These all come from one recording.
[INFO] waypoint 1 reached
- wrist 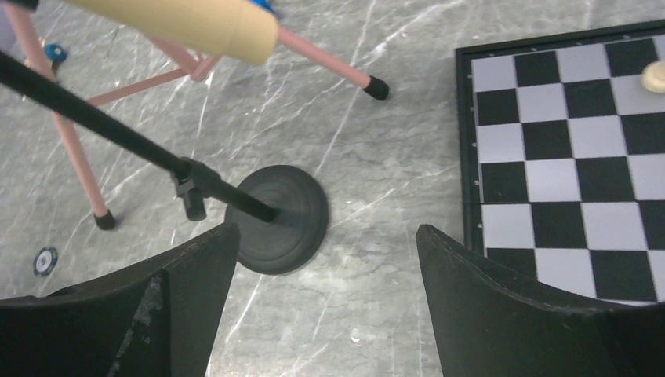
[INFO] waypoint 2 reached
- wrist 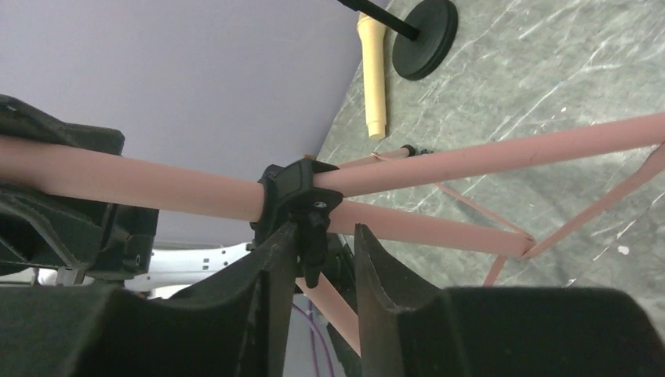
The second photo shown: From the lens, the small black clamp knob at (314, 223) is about 15.1 cm away.
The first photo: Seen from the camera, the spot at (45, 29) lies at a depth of 63.6 cm.
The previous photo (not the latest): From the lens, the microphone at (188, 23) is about 12.8 cm away.
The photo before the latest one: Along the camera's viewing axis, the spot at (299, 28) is 43.5 cm out.
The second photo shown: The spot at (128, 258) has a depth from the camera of 29.7 cm.
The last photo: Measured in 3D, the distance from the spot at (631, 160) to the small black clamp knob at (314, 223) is 25.5 cm.
